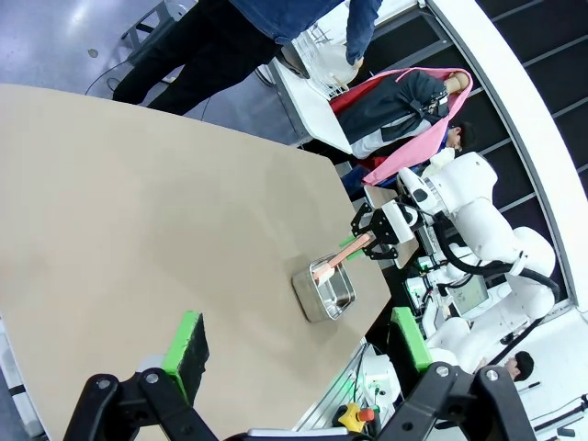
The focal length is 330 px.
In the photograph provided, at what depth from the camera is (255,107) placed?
9.967ft

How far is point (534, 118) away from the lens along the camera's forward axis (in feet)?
11.514

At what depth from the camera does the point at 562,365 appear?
2782 mm

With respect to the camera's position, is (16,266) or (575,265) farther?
(575,265)

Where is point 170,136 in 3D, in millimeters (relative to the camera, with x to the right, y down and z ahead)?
(-215, -156, 544)

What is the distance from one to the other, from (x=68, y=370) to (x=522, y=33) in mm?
5552

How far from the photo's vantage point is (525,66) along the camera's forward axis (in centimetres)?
347.5

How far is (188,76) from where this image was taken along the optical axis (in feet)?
3.712

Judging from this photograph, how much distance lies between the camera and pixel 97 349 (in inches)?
11.64

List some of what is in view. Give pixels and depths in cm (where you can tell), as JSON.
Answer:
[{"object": "table", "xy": [138, 203], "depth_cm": 43.0}, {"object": "steel pan", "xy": [322, 291]}]

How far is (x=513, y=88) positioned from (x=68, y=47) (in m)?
4.887

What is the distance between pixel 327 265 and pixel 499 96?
4476 mm

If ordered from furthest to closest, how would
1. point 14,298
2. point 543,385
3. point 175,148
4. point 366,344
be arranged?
1. point 543,385
2. point 366,344
3. point 175,148
4. point 14,298

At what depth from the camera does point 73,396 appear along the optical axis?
248 millimetres

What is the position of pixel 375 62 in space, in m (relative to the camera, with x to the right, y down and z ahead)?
(1.270, -2.535, 4.648)

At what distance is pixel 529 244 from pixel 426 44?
189.09 inches

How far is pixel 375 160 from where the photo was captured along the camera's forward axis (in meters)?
2.196

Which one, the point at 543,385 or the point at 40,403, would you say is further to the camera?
the point at 543,385
